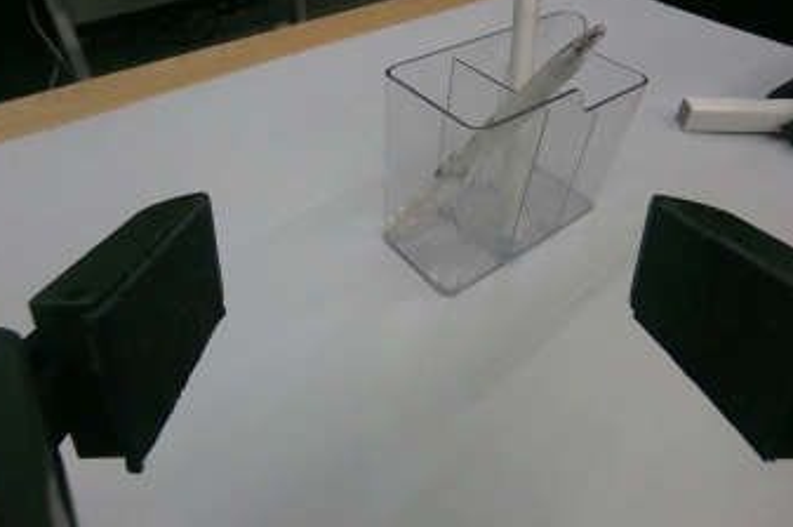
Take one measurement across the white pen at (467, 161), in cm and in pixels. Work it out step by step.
True size: about 13.8 cm
Endpoints: (395, 239), (595, 26)
Size in the image = sqrt((595 - 395)^2 + (239 - 26)^2) = 292 px
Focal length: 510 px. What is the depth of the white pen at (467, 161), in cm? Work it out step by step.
Distance = focal length * true size / size in the image = 510 * 13.8 / 292 = 24.1 cm
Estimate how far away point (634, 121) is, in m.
0.394
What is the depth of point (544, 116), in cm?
21.6
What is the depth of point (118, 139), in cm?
36.0
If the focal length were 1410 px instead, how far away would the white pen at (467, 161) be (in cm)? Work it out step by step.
Distance = focal length * true size / size in the image = 1410 * 13.8 / 292 = 66.6 cm
